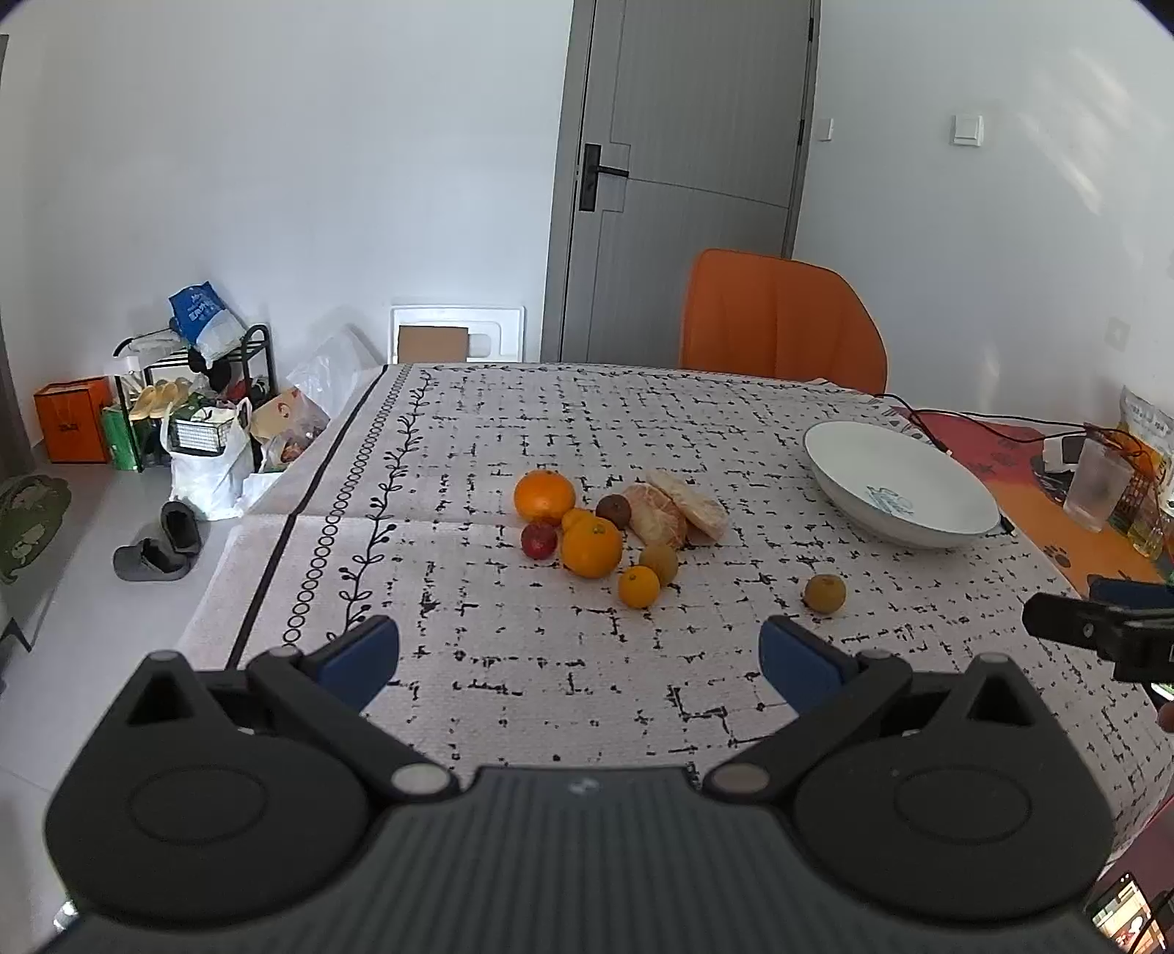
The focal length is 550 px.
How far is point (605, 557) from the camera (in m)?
0.335
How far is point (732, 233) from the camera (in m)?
1.768
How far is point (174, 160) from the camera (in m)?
1.277
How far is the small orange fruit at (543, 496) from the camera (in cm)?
38.8
